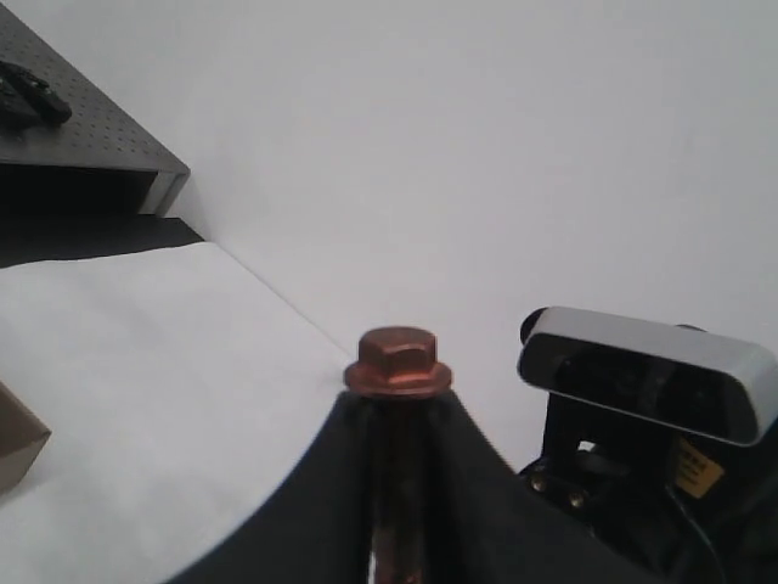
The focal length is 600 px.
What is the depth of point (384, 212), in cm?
73.6
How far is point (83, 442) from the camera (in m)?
0.446
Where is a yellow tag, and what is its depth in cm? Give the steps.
Position in the image: (695, 462)
Endpoints: (679, 488), (703, 455)
Size in the image = √((703 - 679)² + (488 - 455)²) = 41 px
True size ≈ 1.7 cm
Depth = focal length · true size / size in the image = 600 · 1.7 / 41 = 24.9 cm
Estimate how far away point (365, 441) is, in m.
0.096
